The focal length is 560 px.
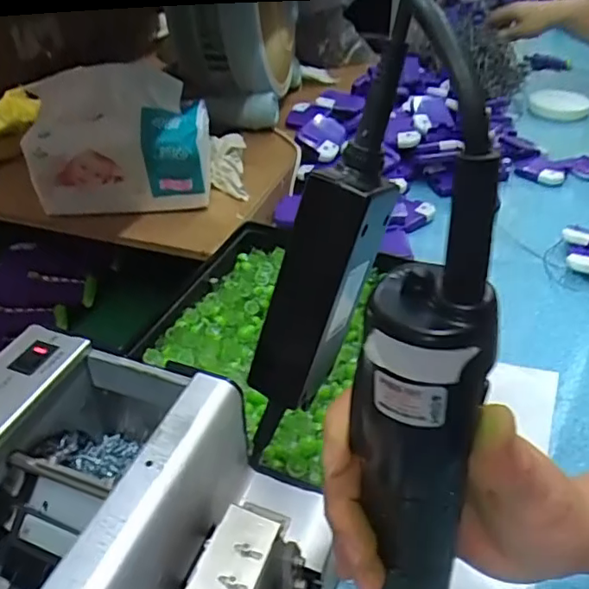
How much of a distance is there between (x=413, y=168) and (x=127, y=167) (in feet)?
1.116

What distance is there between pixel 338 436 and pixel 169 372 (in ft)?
0.322

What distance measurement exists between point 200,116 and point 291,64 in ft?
0.923

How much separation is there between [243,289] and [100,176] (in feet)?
0.543

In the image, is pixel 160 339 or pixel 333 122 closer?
pixel 160 339

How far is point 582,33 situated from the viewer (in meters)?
0.743

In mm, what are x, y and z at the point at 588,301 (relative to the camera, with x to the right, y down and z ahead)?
(280, 7, 536)

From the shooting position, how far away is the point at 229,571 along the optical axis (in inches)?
9.17

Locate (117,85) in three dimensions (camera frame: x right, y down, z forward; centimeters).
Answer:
(-14.7, -17.4, 46.7)

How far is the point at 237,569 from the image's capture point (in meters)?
0.234

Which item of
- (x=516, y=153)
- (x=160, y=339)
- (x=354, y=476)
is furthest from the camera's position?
(x=516, y=153)

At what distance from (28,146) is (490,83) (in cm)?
83.0

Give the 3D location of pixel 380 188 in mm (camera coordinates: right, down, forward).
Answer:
(38, -47, 247)

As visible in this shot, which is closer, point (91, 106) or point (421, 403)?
point (421, 403)

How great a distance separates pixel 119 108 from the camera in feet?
1.582

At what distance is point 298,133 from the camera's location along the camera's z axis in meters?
0.661

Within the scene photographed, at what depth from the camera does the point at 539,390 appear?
0.448m

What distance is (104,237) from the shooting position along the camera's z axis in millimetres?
510

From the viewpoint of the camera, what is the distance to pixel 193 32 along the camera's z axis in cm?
61.4

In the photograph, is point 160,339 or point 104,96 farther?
point 104,96

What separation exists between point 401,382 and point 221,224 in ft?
1.266

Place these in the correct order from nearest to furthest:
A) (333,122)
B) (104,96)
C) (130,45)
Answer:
(104,96) < (333,122) < (130,45)

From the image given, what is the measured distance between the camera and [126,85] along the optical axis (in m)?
0.468
